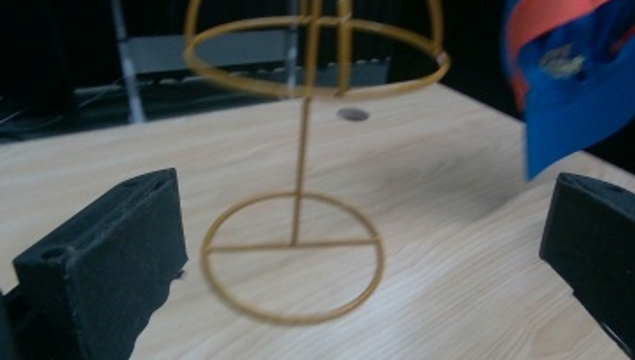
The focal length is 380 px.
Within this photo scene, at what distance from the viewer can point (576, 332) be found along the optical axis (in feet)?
0.948

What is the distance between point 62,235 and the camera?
0.062 m

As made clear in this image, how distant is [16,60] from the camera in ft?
4.920

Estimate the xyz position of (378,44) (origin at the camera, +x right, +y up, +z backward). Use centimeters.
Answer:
(43.8, 96.8, -268.0)

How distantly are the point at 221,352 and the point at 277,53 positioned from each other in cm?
182.3

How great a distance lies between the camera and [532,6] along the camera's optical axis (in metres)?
0.287

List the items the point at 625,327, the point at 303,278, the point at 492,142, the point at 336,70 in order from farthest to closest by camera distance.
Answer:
the point at 336,70 → the point at 492,142 → the point at 303,278 → the point at 625,327

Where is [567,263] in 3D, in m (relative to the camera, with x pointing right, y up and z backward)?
(0.057, -0.019, -0.084)

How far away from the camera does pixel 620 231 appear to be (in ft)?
0.232

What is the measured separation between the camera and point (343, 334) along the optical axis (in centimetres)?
27.5

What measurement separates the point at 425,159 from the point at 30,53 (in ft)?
5.306

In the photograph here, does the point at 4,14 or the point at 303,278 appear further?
the point at 4,14

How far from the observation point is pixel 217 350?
0.852 feet

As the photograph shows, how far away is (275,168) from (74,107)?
1.415 metres

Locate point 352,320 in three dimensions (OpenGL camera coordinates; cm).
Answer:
(2.6, -10.6, -28.6)

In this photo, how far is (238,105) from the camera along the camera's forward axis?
2.012 m

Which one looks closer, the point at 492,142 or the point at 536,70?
the point at 536,70

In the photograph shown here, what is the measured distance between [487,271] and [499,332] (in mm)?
63

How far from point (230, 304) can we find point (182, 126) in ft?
1.005

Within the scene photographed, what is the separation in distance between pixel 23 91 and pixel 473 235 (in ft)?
6.188

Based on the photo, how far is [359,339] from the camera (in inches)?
10.74

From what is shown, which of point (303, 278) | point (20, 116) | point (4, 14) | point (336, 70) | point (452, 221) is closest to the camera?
point (303, 278)

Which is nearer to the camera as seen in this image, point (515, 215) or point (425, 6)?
point (515, 215)
